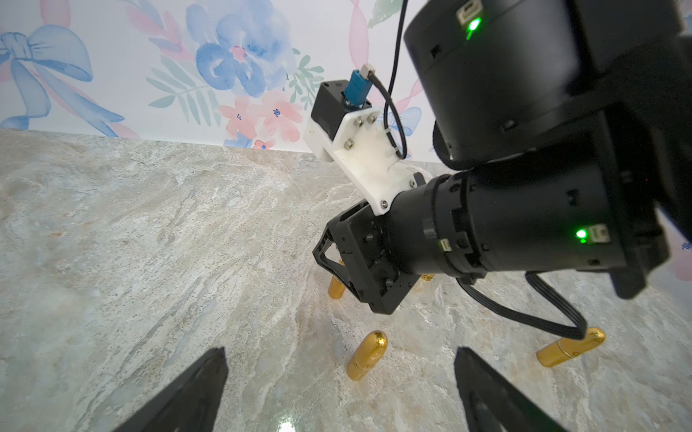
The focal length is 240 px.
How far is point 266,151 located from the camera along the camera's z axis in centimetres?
45.5

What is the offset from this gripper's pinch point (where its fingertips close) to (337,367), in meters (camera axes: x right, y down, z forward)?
(-0.004, 0.083, 0.137)

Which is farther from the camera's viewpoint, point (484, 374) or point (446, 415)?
point (446, 415)

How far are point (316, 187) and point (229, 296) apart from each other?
220 millimetres

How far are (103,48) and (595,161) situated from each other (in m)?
0.526

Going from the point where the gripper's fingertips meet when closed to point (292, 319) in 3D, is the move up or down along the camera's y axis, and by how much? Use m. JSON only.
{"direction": "down", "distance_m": 0.048}

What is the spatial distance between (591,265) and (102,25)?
1.756 feet

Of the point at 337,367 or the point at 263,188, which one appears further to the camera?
the point at 263,188

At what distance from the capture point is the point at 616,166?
3.17 inches

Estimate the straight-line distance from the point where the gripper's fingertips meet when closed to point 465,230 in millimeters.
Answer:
81

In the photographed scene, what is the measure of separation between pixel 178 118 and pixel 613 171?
521mm

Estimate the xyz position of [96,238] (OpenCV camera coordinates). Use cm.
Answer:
(-26.8, 2.0, 26.5)

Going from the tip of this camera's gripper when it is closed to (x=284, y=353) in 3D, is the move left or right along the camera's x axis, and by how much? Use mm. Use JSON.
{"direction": "left", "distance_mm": 53}

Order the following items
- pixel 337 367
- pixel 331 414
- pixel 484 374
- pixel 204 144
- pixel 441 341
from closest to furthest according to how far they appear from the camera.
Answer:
pixel 484 374 < pixel 331 414 < pixel 337 367 < pixel 441 341 < pixel 204 144

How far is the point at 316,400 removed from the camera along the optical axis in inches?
8.28

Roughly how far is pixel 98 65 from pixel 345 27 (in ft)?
1.200

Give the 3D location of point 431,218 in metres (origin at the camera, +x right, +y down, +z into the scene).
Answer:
(0.050, 0.000, 0.134)

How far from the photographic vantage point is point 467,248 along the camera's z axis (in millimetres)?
121

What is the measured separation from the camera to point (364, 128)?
16.7cm

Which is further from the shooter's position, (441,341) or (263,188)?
(263,188)

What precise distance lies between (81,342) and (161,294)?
0.060 metres

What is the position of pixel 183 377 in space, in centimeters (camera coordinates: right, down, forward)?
(-4.8, 4.6, 7.5)

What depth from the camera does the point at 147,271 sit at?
0.828ft

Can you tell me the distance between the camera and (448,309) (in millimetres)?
308

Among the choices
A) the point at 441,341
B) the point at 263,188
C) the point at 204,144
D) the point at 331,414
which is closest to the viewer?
the point at 331,414

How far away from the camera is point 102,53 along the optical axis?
13.29 inches

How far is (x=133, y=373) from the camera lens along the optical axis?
0.194 m
